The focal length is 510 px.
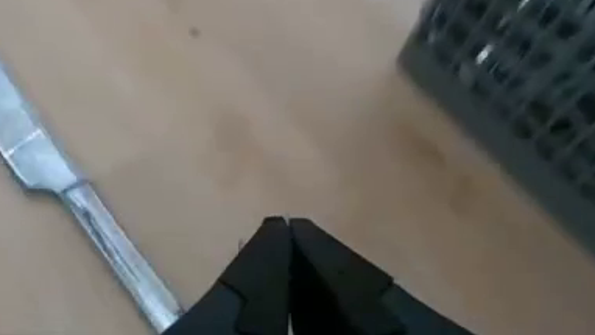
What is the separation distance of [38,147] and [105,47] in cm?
5.9

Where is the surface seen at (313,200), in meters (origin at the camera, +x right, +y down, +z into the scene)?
(0.005, 0.012, 0.196)

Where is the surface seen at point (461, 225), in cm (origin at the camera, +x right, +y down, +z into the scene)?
(6.4, 2.2, 20.7)

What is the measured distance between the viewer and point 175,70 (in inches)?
8.46

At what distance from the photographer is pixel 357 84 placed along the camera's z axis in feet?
0.78

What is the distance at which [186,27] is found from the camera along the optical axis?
0.23 meters

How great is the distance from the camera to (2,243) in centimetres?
15.6

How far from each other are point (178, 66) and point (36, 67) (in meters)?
0.06

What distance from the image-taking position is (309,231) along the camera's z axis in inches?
3.82

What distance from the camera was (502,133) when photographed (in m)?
0.22

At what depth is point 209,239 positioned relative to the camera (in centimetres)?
17.6

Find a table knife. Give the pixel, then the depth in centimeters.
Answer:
[28,145], 17.7 centimeters

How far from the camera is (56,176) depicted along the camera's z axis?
6.80 inches

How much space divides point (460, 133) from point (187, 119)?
0.403 feet

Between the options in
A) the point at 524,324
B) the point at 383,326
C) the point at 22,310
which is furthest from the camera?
the point at 524,324

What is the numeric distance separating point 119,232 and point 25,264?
3.1cm

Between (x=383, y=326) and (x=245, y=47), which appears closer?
(x=383, y=326)

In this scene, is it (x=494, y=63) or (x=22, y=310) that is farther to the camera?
(x=494, y=63)
